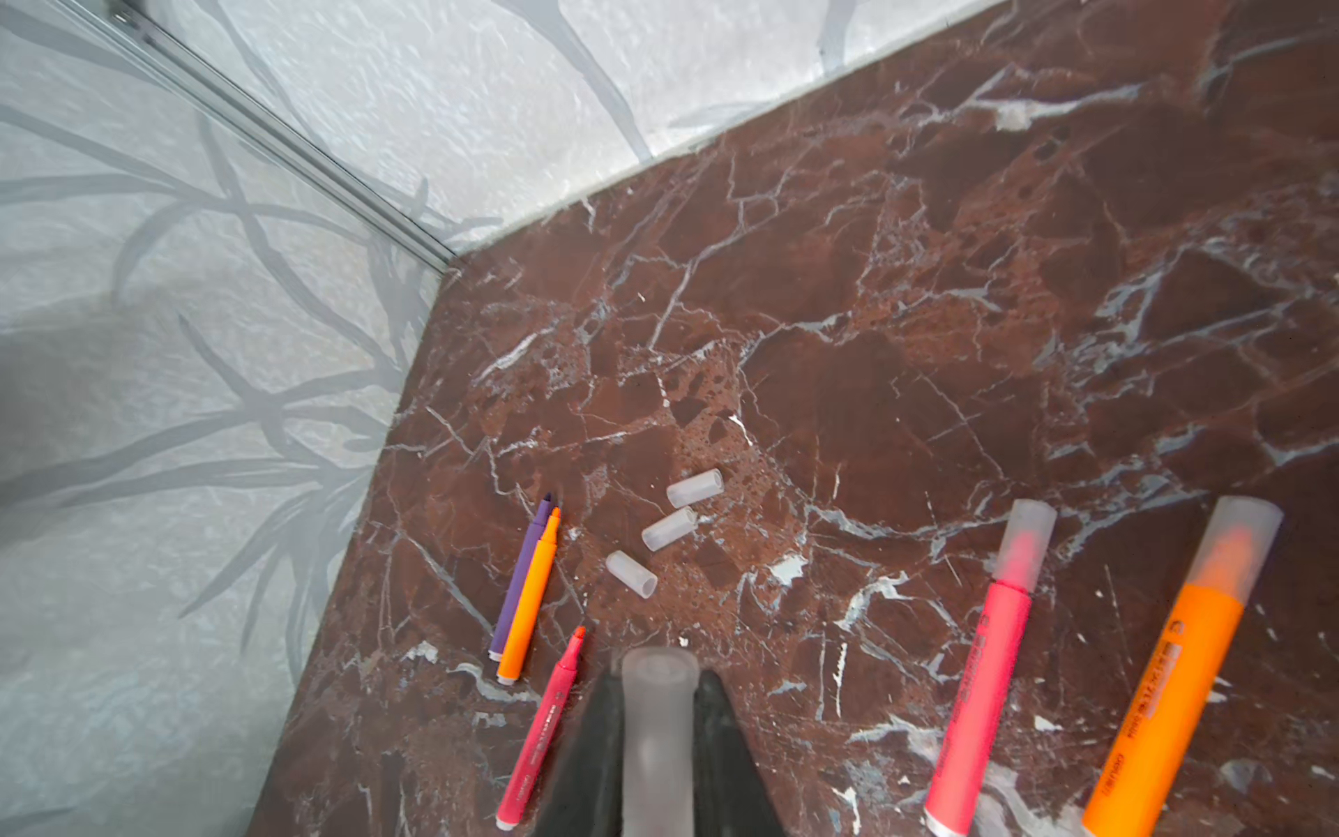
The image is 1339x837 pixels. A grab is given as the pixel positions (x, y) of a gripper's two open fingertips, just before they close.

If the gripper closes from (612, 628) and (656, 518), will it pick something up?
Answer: No

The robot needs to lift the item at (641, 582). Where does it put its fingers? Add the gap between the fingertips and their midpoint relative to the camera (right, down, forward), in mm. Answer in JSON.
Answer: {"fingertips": [[597, 552], [676, 594]], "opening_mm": 75, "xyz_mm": [-12, 97, 325]}

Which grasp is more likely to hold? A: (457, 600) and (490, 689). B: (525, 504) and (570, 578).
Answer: B

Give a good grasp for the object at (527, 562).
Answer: [[506, 579], [557, 624]]

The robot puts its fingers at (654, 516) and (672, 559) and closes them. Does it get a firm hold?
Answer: Yes

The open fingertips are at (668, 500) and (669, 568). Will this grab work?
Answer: No

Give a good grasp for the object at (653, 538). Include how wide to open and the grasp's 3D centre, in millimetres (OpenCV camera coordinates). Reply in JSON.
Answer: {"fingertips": [[634, 544], [714, 505]], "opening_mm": 66, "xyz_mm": [14, 66, 321]}

